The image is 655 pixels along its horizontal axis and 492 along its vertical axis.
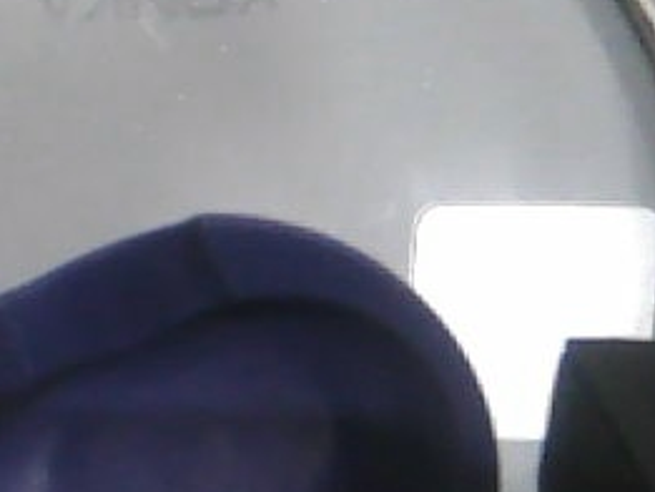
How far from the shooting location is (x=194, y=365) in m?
0.12

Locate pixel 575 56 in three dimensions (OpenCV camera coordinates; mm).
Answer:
(35, -27, 181)

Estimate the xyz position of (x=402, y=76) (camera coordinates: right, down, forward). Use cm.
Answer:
(1.1, -2.4, 17.7)

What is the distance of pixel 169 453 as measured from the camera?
127 mm

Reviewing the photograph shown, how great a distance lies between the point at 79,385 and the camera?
121 mm

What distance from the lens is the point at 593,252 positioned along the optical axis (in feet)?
0.62

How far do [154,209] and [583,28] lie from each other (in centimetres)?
6.6

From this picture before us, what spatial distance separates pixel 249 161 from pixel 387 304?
62 millimetres

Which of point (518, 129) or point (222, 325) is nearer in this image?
point (222, 325)

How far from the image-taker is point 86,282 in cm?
11.9

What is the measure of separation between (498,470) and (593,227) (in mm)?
67

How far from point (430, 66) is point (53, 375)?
81 millimetres

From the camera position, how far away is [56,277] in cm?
11.9

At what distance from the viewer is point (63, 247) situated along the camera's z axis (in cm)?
17.3

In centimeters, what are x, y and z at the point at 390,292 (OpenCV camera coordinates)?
(0.6, 0.4, 11.9)

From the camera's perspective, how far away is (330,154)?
0.585 ft

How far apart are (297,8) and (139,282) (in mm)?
65

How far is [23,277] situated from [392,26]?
6.3cm

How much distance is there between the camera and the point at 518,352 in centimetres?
19.3
